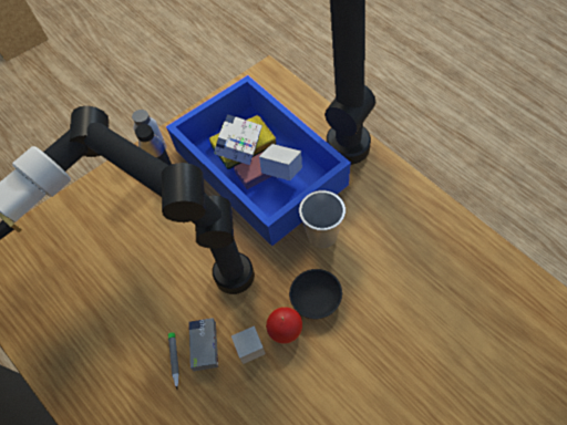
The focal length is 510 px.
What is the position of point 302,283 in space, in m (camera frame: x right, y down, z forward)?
(0.035, 0.126, 0.902)

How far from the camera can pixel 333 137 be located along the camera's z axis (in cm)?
103.0

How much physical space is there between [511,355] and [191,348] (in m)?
0.53

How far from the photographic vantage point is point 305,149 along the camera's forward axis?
1.05 m

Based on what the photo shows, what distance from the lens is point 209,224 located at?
28.45 inches

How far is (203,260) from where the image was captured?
0.95 meters

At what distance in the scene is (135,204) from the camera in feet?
3.35

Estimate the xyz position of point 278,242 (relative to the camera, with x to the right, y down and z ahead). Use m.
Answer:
(-0.008, 0.057, 0.958)

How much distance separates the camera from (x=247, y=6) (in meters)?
2.33

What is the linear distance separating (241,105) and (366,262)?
1.431 feet

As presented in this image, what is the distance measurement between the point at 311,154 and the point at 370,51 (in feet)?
4.22

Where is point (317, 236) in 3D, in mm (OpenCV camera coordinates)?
(60, 42, 890)

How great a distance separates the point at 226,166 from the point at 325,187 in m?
0.21

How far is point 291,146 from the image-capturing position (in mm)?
1066

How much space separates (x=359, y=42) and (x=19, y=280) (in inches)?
28.06

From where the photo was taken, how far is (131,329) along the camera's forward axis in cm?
89.5

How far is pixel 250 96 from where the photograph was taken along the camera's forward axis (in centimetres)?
110.0
